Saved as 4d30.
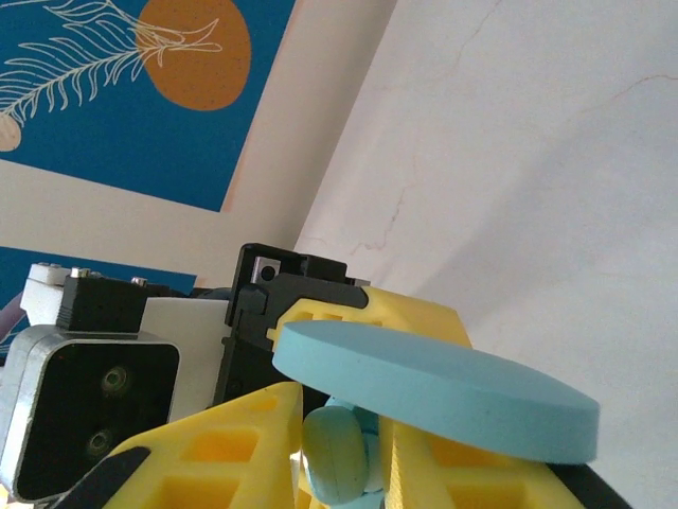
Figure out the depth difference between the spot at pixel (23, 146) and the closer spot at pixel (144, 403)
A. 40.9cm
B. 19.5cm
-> A
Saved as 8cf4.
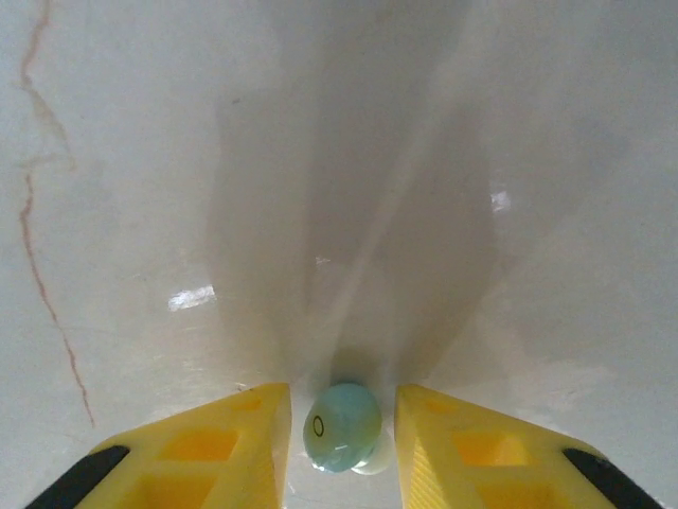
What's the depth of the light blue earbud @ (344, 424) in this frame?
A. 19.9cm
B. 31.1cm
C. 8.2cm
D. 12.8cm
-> C
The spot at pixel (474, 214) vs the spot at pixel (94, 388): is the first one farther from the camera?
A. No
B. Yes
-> A
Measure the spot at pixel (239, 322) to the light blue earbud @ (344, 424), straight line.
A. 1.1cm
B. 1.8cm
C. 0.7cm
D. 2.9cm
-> D
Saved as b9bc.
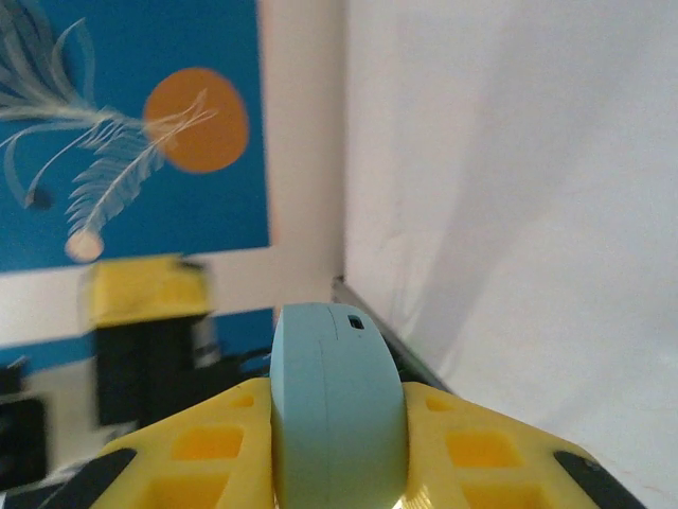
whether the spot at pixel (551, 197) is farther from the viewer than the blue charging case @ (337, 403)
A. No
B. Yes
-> B
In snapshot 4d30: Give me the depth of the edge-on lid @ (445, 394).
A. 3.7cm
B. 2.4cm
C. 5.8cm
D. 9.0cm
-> C
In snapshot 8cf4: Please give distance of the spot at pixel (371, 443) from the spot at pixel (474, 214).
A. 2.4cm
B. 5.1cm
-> B
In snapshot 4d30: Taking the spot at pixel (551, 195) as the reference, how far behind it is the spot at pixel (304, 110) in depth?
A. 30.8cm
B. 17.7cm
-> A
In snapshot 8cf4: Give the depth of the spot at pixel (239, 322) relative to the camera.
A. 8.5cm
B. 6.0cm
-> A
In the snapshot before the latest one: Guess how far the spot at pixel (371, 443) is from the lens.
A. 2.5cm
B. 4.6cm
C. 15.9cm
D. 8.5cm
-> D
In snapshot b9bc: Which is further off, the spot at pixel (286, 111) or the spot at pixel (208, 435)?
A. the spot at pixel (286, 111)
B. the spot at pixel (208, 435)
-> A
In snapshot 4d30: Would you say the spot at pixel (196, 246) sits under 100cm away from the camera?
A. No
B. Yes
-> B
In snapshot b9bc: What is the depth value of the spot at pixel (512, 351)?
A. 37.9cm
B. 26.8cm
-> A
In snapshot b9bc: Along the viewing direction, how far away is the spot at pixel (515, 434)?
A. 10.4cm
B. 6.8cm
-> B
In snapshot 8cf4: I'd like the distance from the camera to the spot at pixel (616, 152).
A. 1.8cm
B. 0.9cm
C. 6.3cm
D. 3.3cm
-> C
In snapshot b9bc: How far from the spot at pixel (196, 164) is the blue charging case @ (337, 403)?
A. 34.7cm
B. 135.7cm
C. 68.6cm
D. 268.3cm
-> C
